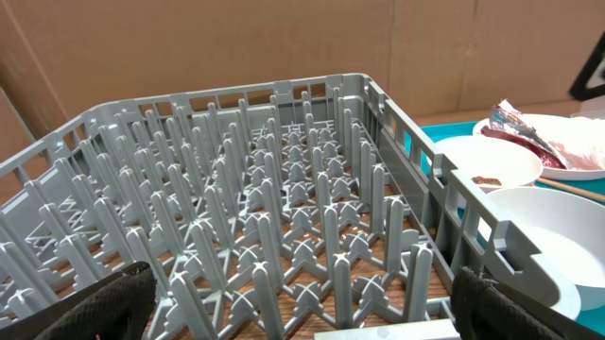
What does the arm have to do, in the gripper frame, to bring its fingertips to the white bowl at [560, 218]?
25 centimeters to the right; 10 centimeters down; 17 centimeters forward
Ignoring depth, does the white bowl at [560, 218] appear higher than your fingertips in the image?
yes
